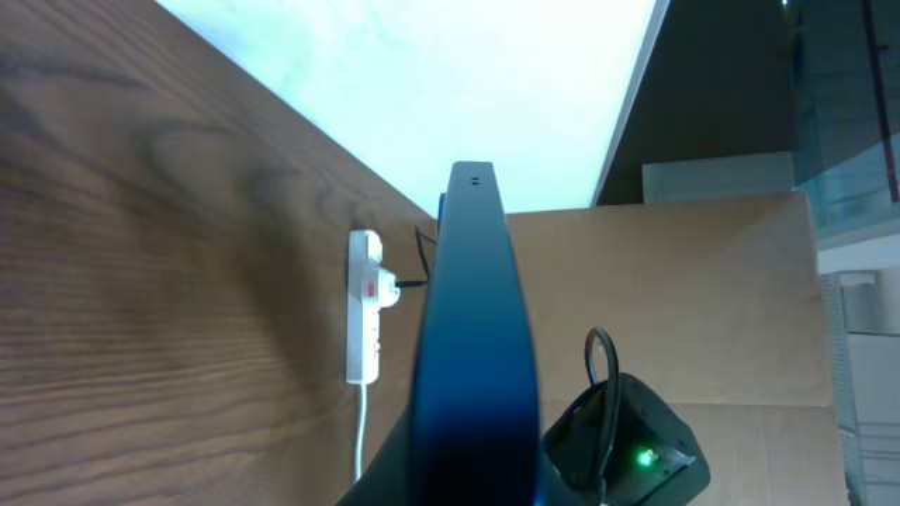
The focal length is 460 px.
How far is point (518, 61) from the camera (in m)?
0.415
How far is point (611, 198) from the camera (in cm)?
98.4
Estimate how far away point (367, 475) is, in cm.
6.3
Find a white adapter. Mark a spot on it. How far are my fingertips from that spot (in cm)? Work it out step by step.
Where the fingertips would meet: pixel (449, 415), depth ≈ 9.5 cm
White adapter: pixel (373, 293), depth ≈ 59.2 cm
Forward = object depth - fingertip depth = 59.2 - 9.5 = 49.7 cm
Right of the fingertips ≈ -10.3 cm
Down from the fingertips ≈ 1.7 cm
Straight-line distance = sqrt(forward^2 + right^2 + down^2) = sqrt(49.7^2 + (-10.3)^2 + 1.7^2) = 50.8 cm
